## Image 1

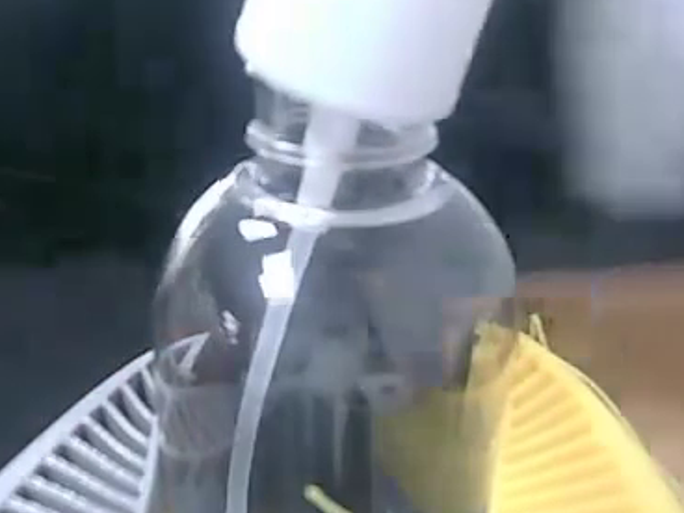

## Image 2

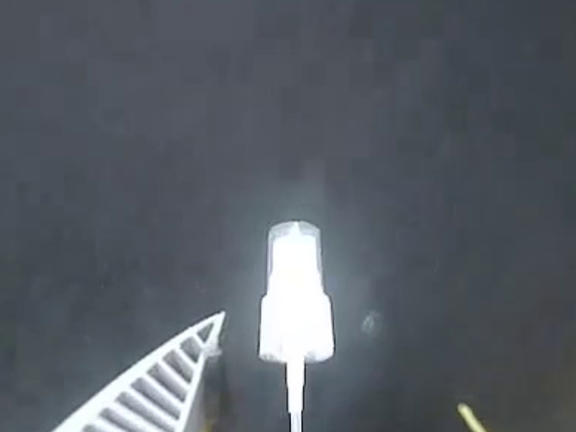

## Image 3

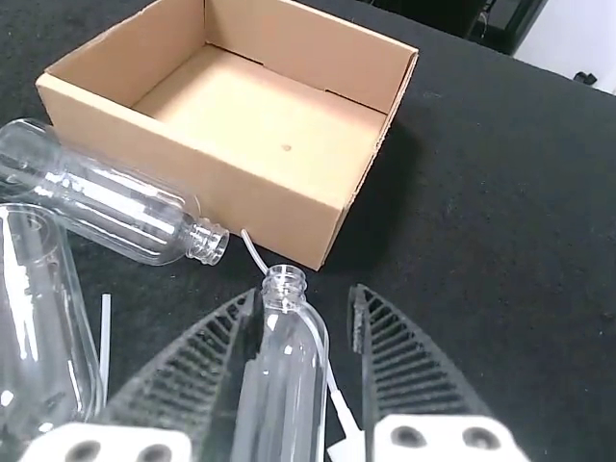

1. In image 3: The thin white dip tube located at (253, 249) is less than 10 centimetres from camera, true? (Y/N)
N
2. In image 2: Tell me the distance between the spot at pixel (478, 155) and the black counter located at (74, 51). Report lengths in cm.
14.9 centimetres
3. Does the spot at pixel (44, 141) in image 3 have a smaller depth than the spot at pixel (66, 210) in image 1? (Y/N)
Y
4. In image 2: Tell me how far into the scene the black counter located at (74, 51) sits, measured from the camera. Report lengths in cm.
24.3 centimetres
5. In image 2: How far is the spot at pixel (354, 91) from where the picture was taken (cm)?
24.3 centimetres
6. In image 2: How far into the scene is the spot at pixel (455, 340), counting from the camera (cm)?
21.7 centimetres
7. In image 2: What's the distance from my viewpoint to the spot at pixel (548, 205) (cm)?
23.9 centimetres
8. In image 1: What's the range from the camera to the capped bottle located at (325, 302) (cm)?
8.6 centimetres
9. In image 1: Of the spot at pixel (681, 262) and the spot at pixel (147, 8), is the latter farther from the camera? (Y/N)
Y
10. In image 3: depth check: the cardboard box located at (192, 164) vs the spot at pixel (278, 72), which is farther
the spot at pixel (278, 72)
